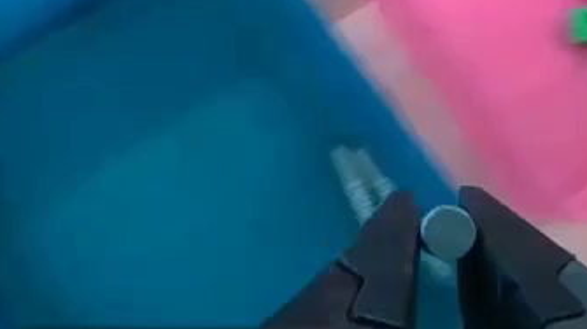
### From this vantage point, how far off is the grey stick at (445, 230), in cm? A rough figure will do. Digits only.
9

### Looking at this photo, is the spot at pixel (466, 319) or the spot at pixel (111, 51) farther from where the picture was taken?
spot at pixel (111, 51)

### Please tell me the depth of the spot at pixel (561, 95) as seen from the camera. I need it in cm. A rough figure will do. Digits only.
28

### How far away does the spot at pixel (86, 130) sit from the point where this was shot, in cm? A rough figure will do. Digits only.
30

### Find the depth of the spot at pixel (46, 41). I need it in cm. A rough figure will do. Digits only.
31

### Along the viewing direction, how far away is the spot at pixel (374, 46), in cm? A rough figure will do. Digits only.
30

